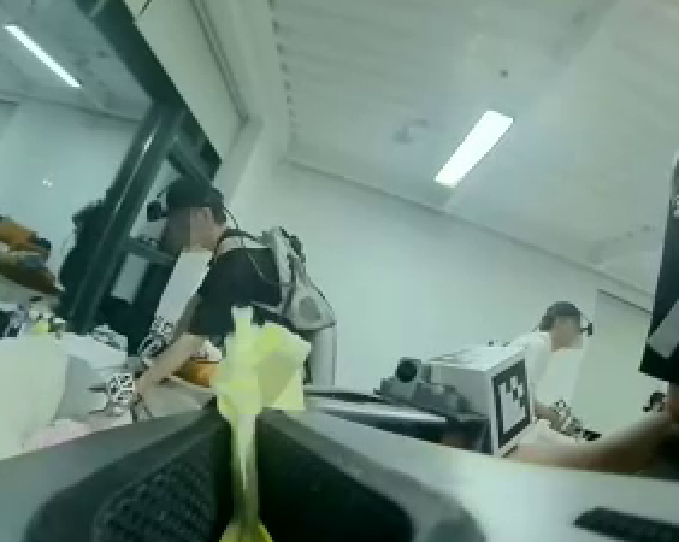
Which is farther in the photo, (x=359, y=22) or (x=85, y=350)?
(x=359, y=22)

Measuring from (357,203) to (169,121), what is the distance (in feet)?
7.641

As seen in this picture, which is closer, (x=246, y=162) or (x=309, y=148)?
(x=246, y=162)

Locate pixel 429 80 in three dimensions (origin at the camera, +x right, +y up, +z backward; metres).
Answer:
(0.698, 1.334, -2.470)

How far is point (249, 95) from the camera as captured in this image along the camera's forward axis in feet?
9.114

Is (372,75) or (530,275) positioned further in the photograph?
(530,275)

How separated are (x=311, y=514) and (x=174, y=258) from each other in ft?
10.387

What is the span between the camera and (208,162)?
2.899m

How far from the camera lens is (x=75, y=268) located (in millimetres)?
1946

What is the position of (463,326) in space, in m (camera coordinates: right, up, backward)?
(1.304, -0.581, -3.913)

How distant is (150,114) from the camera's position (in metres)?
2.127

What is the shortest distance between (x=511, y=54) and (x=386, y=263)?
2.359 metres

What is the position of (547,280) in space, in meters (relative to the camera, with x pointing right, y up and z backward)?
(2.369, -0.135, -4.109)

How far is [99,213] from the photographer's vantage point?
200.7cm

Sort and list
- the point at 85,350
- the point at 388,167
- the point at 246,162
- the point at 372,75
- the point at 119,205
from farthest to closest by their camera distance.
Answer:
1. the point at 388,167
2. the point at 246,162
3. the point at 372,75
4. the point at 119,205
5. the point at 85,350

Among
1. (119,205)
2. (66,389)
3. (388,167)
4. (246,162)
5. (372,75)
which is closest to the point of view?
(66,389)

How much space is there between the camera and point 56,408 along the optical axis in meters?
1.140

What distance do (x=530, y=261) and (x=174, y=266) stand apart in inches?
148.98

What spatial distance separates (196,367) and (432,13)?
100.19 inches

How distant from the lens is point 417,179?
3.925m

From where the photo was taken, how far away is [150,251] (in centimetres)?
251.3

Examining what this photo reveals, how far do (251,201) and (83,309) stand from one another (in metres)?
2.019

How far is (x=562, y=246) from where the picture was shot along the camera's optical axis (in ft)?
13.246
